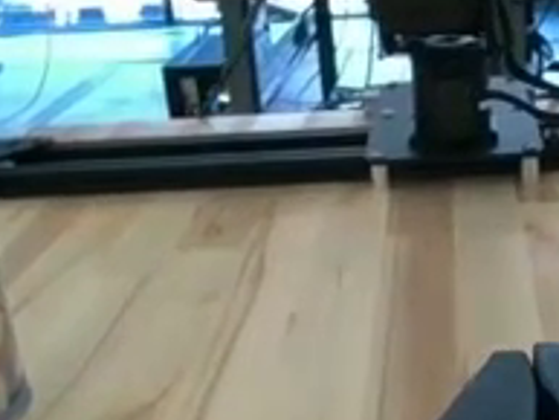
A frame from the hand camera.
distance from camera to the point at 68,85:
13 feet
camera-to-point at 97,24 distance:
14 feet
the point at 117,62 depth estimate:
14 feet
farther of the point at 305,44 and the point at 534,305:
The point at 305,44
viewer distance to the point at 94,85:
13 feet
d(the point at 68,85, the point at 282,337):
12 feet
